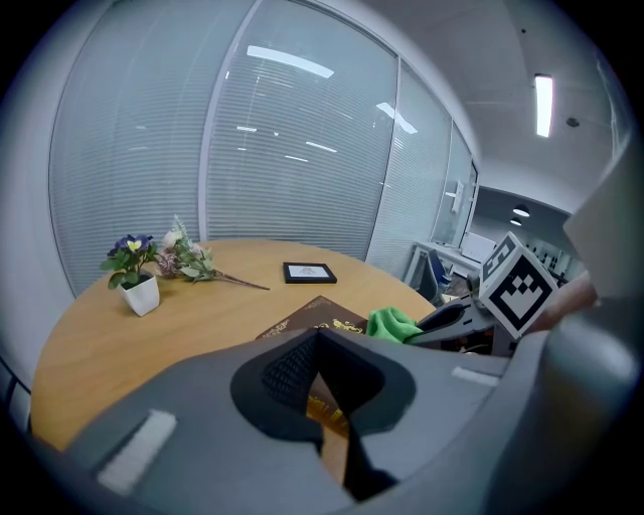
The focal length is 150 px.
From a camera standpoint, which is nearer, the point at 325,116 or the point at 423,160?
the point at 325,116

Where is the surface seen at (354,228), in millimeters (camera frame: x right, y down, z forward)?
(238, -182, 1017)

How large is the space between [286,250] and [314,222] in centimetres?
31.1

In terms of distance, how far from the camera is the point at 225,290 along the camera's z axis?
319 millimetres

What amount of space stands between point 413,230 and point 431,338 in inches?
60.03

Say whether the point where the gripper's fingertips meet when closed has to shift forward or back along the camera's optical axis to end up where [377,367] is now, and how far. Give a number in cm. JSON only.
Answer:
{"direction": "back", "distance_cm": 5.4}

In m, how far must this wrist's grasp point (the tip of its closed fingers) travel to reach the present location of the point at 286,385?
0.05

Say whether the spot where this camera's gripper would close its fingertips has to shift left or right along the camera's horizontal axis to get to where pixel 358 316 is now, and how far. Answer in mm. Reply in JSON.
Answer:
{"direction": "right", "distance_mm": 60}

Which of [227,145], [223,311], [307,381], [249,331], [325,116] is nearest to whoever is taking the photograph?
[307,381]

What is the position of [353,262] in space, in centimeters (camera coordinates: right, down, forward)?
(14.4, 2.9, 64.0)

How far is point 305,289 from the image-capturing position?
390mm

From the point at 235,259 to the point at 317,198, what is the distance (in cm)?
54.7

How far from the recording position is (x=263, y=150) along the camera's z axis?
0.60 metres

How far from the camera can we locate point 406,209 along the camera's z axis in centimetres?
121.6

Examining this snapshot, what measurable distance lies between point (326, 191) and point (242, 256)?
584mm

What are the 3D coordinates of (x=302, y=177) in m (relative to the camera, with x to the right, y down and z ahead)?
(-0.092, -0.406, 0.737)

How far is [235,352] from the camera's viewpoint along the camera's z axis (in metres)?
0.07

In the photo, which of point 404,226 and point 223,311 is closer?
point 223,311

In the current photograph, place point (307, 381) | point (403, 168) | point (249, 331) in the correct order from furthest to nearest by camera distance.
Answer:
point (403, 168) > point (249, 331) > point (307, 381)

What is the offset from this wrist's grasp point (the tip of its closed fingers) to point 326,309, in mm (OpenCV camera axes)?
(3, 42, 149)

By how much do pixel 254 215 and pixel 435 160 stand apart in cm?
180.2

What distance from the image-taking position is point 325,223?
90.1cm

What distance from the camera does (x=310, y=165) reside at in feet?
2.40

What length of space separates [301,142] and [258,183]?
30.7 cm

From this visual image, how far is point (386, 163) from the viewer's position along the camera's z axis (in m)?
0.94

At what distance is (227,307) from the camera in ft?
0.89

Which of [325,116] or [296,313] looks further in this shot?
[325,116]
